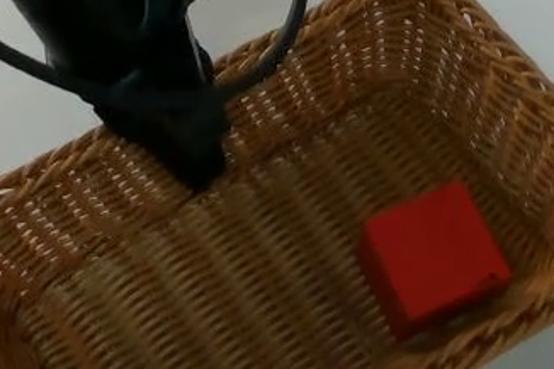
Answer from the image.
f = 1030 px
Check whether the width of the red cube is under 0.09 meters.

yes

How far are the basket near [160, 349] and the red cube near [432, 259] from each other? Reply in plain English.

Straight-line distance, the basket near [160, 349] to the red cube near [432, 259]: 0.136 meters.

